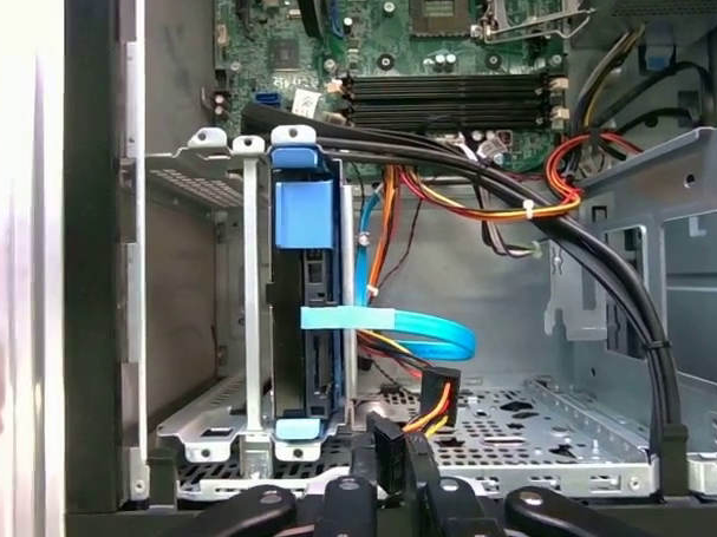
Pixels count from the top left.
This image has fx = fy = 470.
Judging from the image, how far is the disk @ <288, 364> from point <92, 38>? I need it in cm. Format: JSON Answer: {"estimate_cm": 14.1}
Judging from the image, how far is the cage @ <209, 434> from the black power connector @ <438, 397>? I need it in cm. Format: JSON Answer: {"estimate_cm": 9.6}
Judging from the image, how far is point <673, 40> from point <266, 204>? I need it in cm. Format: JSON Answer: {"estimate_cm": 32.2}
Judging from the image, how far is point <541, 242> from point <4, 189>? I need it in cm. Format: JSON Answer: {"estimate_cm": 38.7}
Judging from the image, how far is point <708, 521> from point <600, 221>? I need it in cm. Format: JSON Answer: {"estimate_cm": 17.0}
